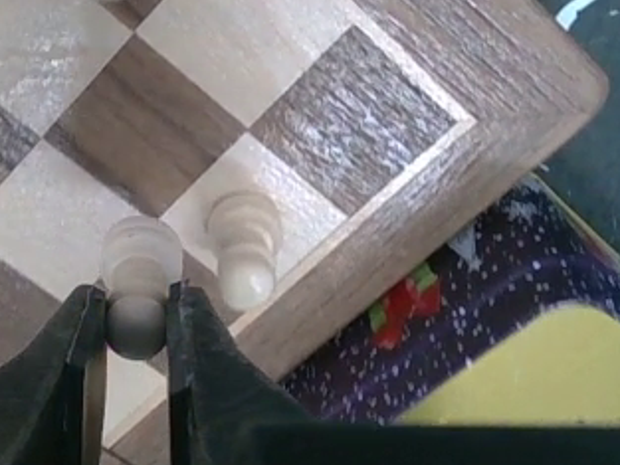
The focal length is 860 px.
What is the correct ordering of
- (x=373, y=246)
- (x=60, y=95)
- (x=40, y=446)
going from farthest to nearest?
(x=373, y=246), (x=60, y=95), (x=40, y=446)

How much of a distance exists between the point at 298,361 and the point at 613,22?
0.343 ft

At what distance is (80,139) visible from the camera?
17.3 cm

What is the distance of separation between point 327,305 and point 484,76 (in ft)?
0.201

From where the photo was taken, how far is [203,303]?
13.4 cm

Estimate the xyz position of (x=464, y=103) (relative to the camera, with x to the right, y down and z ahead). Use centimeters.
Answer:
(3.1, -2.6, 18.0)

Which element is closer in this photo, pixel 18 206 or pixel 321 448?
pixel 321 448

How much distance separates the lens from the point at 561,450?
0.120ft

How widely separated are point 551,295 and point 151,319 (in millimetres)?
76

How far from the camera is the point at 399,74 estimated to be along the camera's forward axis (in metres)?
0.175

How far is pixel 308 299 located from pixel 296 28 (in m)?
0.063

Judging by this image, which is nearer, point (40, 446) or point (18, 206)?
point (40, 446)

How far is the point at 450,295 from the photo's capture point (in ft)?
0.615

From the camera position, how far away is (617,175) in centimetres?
22.1

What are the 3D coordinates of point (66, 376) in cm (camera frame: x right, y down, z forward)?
(-2.8, 1.7, 9.8)

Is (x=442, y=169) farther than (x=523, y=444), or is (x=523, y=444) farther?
(x=442, y=169)

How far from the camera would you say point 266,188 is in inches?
7.25

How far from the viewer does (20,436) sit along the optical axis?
7.9 centimetres

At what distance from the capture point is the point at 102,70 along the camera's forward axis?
167 mm

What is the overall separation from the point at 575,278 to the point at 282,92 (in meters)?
0.067

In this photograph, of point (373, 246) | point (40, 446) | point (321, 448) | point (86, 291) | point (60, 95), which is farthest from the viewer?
point (373, 246)

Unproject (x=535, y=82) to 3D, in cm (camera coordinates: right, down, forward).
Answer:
(4.4, -3.0, 17.9)
